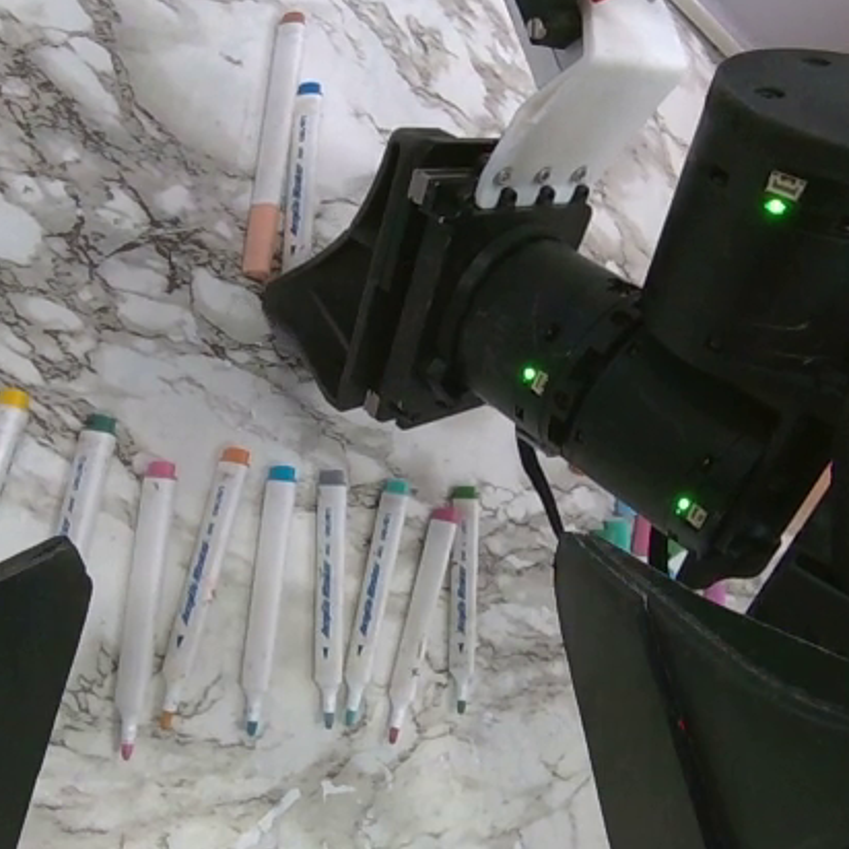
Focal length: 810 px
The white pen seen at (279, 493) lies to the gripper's left.
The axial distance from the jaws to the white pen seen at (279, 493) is 4.8 inches.
